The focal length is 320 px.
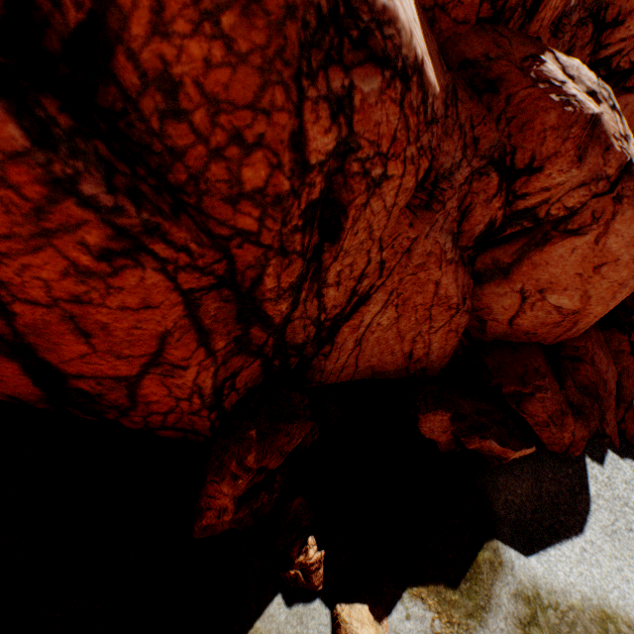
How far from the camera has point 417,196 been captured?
11633mm

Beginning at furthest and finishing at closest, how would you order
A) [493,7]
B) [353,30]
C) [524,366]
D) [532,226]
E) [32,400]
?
[524,366] > [532,226] > [493,7] > [32,400] > [353,30]

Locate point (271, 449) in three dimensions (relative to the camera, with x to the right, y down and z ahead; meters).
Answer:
(-1.24, 3.64, 8.73)

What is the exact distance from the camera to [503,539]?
1260cm

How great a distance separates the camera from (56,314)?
605 centimetres

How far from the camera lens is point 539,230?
1620 centimetres

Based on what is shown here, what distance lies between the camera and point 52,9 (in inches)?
173

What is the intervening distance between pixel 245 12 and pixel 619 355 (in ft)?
104

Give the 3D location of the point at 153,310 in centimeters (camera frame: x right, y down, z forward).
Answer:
(-333, -13, 643)

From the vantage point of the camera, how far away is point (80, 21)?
4.67 metres

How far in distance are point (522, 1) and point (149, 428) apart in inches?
832

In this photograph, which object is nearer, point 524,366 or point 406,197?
point 406,197

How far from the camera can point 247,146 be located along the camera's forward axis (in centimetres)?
552

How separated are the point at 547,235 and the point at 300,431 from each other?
52.6 ft

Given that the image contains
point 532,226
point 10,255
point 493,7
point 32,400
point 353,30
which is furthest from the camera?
point 532,226

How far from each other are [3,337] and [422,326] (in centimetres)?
1332

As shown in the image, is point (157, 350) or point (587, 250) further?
point (587, 250)

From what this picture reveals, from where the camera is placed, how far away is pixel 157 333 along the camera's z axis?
6867mm

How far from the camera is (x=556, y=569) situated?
1318 cm

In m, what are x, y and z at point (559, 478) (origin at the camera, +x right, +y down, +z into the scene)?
(12.55, 8.39, 16.42)

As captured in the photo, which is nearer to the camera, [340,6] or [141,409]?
[340,6]

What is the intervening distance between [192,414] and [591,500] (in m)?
20.6

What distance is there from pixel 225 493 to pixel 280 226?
6.91 metres
